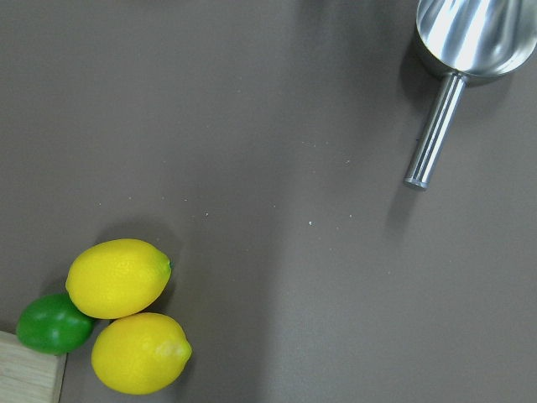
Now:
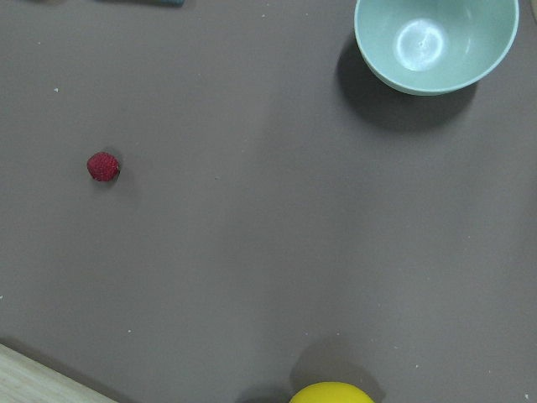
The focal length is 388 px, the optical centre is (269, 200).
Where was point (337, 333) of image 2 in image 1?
[129, 197]
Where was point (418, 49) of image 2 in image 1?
out of view
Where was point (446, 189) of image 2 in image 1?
[213, 34]
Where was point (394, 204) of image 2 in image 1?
[166, 58]
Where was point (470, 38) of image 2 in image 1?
out of view
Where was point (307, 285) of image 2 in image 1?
[94, 156]
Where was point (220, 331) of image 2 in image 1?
[17, 218]
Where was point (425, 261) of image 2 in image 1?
[202, 110]
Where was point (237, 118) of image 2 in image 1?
out of view
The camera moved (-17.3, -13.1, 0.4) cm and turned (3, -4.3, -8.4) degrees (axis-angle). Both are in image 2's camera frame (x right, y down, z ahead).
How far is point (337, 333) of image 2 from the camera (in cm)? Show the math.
Same point in image 1: (129, 197)
Lens distortion: small
Corrected for the turn = (129, 197) rotated by (-3, 4.3, 8.4) degrees = (161, 199)
Shift in x = 161 - 337 = -176 px
Pixels from centre = 161 - 269 = -108 px
Depth = (focal length * move right - pixels from centre * move ahead) / shift = (388 * (-17.3) - (-108) * 0.4) / (-176) = (-6712.4 - (-43.2)) / (-176) = -6669.2 / (-176) = 37.9 cm
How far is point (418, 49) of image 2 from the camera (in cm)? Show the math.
Same point in image 1: out of view, so can't triangulate
Depth by eye ≈ 37.8 cm
